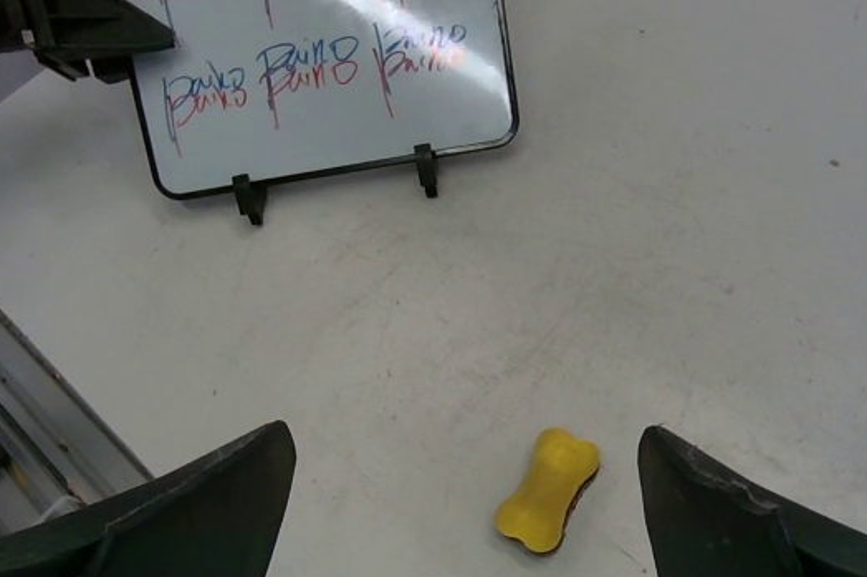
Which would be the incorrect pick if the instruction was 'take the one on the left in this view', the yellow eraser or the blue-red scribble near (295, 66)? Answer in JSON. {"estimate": "the yellow eraser"}
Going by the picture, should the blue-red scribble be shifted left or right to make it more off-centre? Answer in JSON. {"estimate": "left"}
